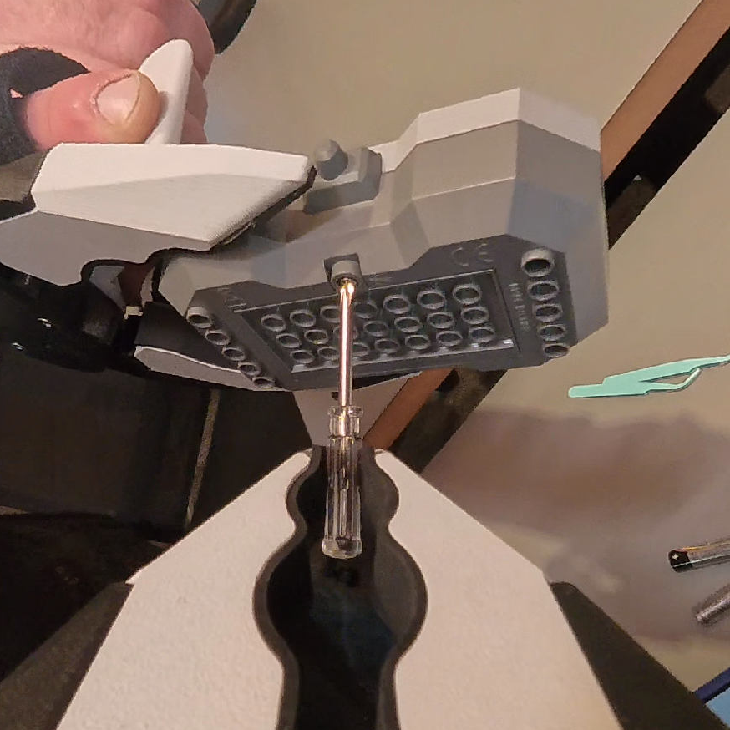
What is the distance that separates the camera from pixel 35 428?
1393 millimetres

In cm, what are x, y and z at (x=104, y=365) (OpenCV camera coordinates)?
(-9.7, 0.4, 25.2)

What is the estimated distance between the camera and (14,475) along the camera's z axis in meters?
1.349

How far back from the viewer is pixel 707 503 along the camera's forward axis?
0.421 meters

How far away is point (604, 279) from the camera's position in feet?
0.515

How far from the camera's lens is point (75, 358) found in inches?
9.79

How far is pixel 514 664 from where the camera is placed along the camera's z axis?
0.249ft

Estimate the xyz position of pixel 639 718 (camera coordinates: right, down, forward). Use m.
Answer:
(0.030, 0.040, 0.069)

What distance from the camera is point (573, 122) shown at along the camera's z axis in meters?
0.149

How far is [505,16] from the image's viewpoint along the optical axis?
64.5 centimetres

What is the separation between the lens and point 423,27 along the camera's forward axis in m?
0.754
